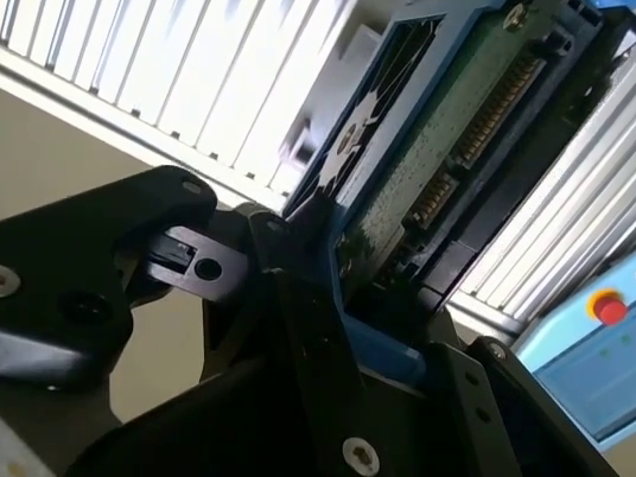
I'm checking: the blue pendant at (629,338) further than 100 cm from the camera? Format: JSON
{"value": false}

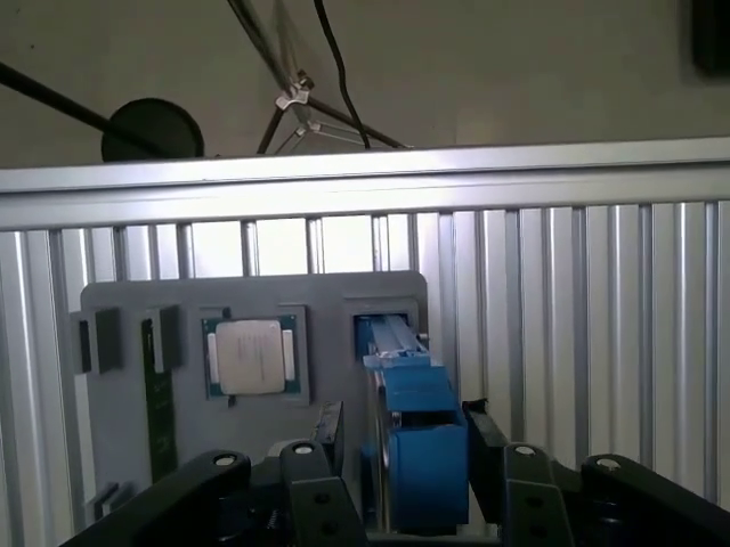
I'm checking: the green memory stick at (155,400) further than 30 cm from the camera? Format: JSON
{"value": false}

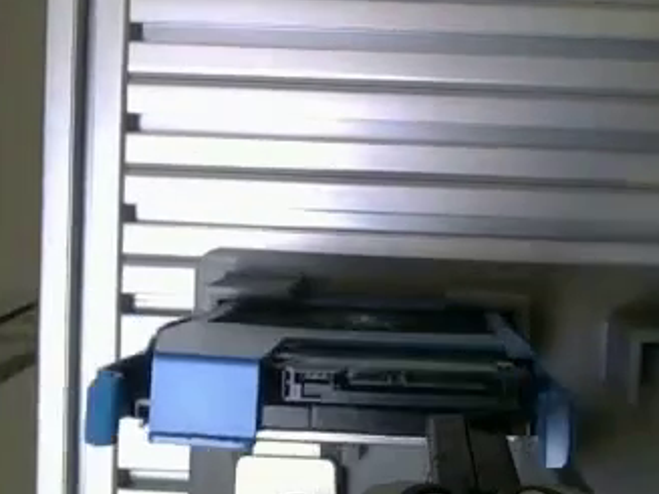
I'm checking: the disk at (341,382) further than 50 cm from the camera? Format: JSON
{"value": false}

